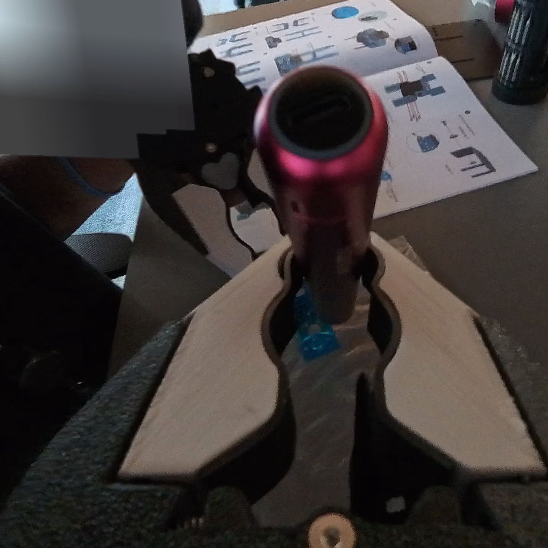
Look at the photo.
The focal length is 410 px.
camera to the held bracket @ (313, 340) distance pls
237 mm
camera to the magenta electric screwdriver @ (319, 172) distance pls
66 mm
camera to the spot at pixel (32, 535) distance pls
61 mm
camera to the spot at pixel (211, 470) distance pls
65 mm
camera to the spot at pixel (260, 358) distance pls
85 mm
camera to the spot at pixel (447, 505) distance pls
54 mm
